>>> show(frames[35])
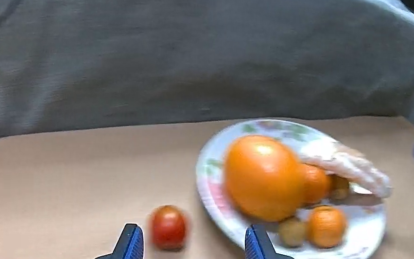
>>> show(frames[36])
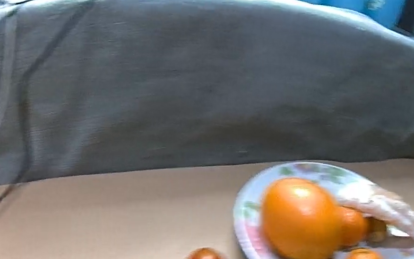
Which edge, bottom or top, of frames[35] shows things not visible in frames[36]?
bottom

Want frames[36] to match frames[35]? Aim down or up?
down

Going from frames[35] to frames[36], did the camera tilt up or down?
up

